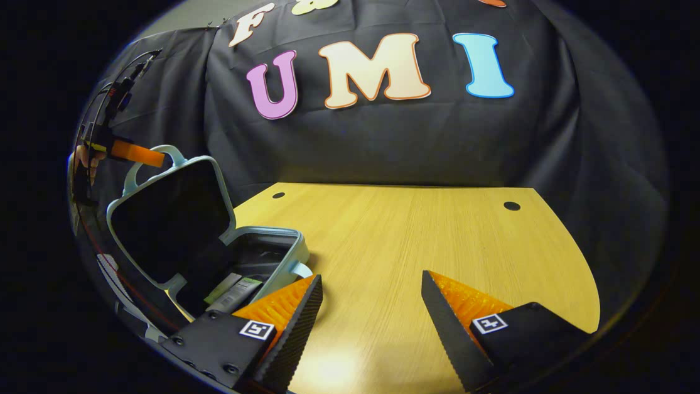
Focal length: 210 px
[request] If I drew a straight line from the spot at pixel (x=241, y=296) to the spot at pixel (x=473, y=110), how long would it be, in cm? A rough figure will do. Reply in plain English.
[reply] About 85 centimetres apart.
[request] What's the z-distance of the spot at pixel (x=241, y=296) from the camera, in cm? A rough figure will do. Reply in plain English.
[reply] 32 centimetres, roughly.
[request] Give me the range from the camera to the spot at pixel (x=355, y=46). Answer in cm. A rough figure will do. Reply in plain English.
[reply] 52 centimetres from the camera.
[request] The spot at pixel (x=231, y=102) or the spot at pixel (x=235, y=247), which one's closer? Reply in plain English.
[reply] The spot at pixel (x=235, y=247) is closest.
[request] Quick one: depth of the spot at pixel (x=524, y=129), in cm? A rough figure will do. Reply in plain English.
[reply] That's 46 centimetres.
